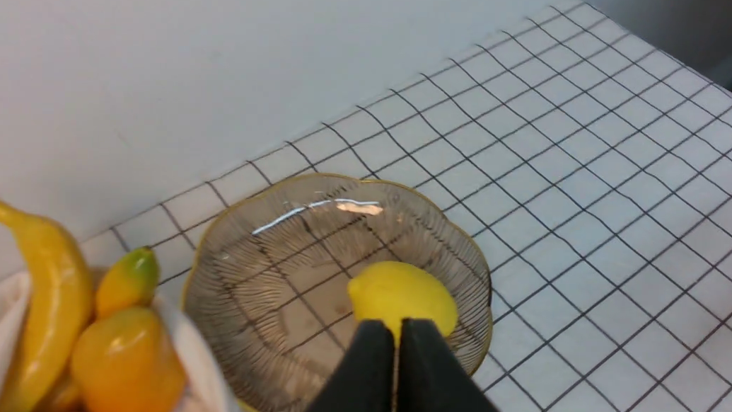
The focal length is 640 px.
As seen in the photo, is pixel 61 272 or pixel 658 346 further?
pixel 658 346

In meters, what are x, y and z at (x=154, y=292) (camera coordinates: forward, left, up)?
(0.441, 0.144, -0.059)

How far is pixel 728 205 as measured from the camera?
0.68m

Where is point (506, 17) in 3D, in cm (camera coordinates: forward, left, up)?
(84.0, -18.5, 24.9)

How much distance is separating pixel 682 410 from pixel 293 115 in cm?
46.1

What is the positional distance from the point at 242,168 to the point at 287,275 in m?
0.16

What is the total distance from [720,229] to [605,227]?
121mm

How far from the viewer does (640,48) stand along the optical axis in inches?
33.99

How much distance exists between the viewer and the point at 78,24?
45.6 centimetres

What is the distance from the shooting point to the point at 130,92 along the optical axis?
525 millimetres

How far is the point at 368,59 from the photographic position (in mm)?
704

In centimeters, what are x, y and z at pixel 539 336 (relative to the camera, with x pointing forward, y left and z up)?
(56.2, -15.3, -11.6)

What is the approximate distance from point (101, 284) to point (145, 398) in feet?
0.27

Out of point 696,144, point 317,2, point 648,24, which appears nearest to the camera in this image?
point 317,2

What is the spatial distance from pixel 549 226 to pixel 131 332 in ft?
1.37

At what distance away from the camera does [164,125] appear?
57.7cm

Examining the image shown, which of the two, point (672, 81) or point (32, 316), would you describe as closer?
point (32, 316)

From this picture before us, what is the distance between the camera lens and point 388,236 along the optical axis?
61.1cm

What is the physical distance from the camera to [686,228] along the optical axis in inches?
25.73

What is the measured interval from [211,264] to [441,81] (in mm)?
386

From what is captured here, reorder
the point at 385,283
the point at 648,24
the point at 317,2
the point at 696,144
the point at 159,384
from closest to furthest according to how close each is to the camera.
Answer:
the point at 159,384, the point at 385,283, the point at 317,2, the point at 696,144, the point at 648,24

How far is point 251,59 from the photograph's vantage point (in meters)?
0.59

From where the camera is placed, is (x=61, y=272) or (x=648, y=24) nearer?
(x=61, y=272)
